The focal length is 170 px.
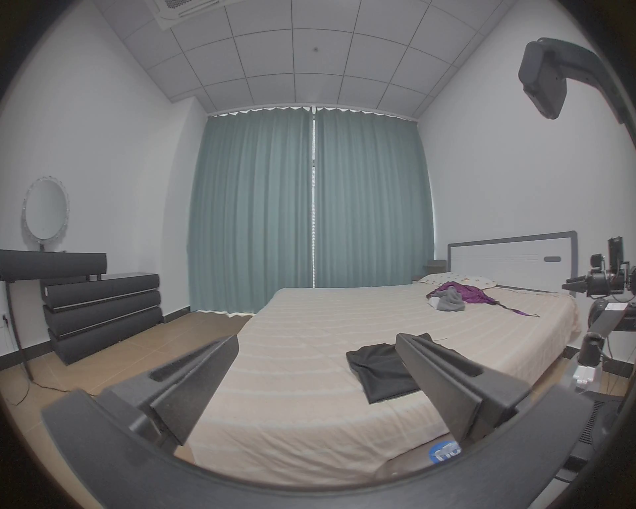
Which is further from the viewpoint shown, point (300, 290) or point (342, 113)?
point (342, 113)

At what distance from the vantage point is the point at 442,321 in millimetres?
666

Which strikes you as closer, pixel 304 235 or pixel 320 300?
pixel 320 300

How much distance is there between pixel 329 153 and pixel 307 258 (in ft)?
4.549

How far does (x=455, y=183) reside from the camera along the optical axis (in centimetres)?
163.0

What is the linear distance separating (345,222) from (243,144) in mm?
1729

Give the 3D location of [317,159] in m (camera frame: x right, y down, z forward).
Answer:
(-0.002, -1.212, 2.019)

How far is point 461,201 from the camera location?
1.571 metres

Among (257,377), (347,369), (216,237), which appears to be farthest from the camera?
(216,237)

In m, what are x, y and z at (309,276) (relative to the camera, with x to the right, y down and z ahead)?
(-0.092, 0.253, 2.005)

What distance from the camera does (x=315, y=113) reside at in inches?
80.02

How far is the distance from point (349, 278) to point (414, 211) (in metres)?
1.268

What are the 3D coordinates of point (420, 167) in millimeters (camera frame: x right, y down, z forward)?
(1496, -1276, 2106)

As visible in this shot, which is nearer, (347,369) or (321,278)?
(347,369)

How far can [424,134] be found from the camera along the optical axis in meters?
2.008

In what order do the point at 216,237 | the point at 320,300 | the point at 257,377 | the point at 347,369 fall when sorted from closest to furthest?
the point at 257,377 < the point at 347,369 < the point at 320,300 < the point at 216,237

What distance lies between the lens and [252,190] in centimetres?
197.7

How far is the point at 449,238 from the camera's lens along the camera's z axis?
1832mm

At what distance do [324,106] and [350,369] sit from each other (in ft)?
9.708

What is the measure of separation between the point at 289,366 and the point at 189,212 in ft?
7.703

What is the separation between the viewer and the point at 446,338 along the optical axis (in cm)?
51.2

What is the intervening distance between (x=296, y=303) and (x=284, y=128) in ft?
7.393

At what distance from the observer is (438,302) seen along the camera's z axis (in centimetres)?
88.7
